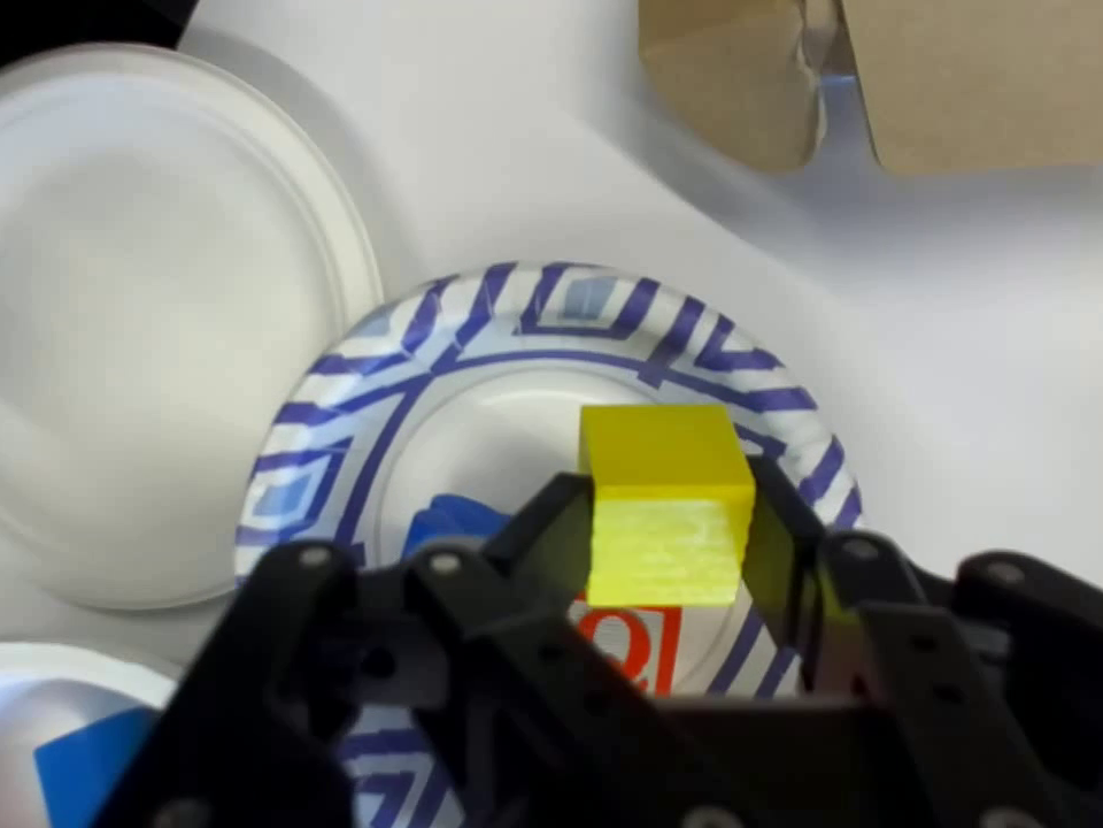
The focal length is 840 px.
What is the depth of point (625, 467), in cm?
15.7
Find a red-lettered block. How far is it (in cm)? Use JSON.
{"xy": [634, 644], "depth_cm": 9.7}
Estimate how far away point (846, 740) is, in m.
0.09
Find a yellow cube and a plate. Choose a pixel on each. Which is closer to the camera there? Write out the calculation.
Yellow cube: pixel (670, 505), depth ≈ 15.2 cm
Plate: pixel (295, 454), depth ≈ 20.2 cm
Comparison: 15.2 < 20.2
Closer to the camera: yellow cube
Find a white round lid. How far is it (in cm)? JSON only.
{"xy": [113, 312], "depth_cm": 24.2}
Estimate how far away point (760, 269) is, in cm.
21.9
